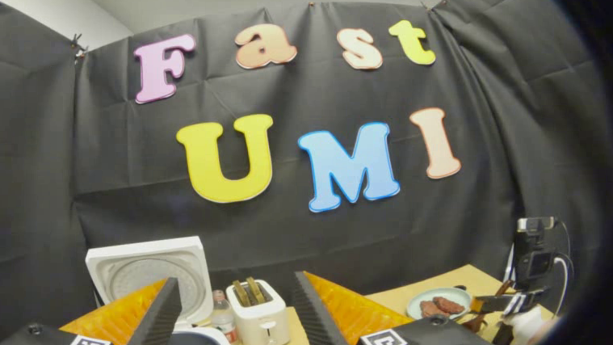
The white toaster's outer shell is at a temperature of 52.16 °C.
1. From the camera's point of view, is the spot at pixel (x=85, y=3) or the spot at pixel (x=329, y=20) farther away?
spot at pixel (x=85, y=3)
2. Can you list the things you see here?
colorful letters, black curtain, white toaster, bottle, plate of food, open white lid, orange gripper fingers
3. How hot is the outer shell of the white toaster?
52.16 °C
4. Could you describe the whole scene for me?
Big colorful letters are fixed to a black cloth backdrop that hangs behind a work surface. Below them are an open white lid, a small bottle, a white toaster with brown slices sticking out, and a plate of brown food. Two orange and black gripper fingers reach in from the bottom edge, and some dark equipment with cables stands on the right.
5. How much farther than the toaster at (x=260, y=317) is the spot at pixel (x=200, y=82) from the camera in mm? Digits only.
364
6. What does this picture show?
It shows a gripper's view of a table with a toaster and a plate of food in front of a black curtain decorated with colorful letters.
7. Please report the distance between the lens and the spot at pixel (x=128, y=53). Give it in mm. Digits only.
878
